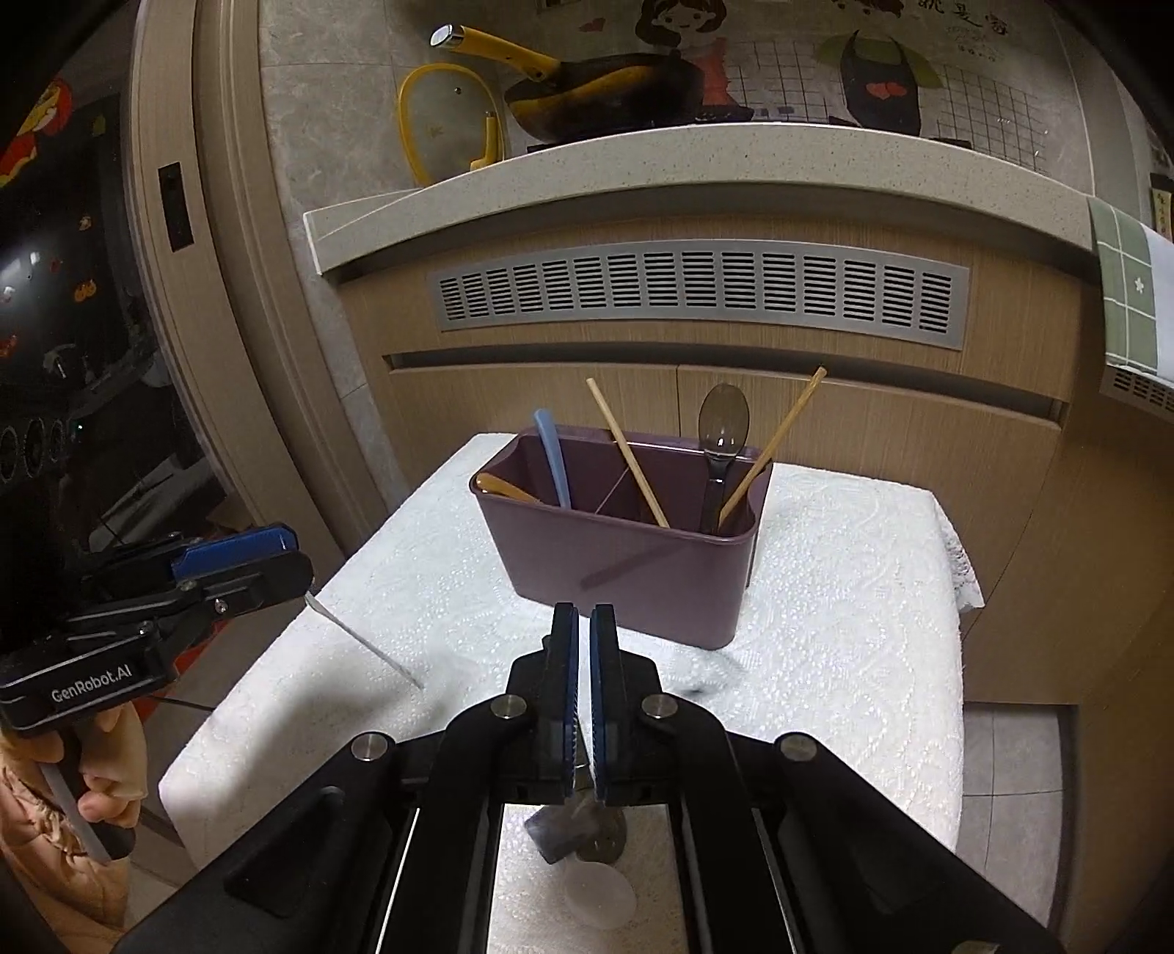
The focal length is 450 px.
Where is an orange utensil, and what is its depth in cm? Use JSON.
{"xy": [507, 489], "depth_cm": 30.2}
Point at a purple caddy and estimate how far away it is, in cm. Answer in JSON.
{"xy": [624, 566], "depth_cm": 27.1}
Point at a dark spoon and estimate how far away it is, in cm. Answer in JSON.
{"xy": [723, 434], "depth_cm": 27.4}
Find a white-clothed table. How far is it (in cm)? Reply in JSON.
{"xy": [844, 624], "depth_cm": 27.6}
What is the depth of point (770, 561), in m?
0.342
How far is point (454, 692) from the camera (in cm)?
28.8
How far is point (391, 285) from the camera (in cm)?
53.2
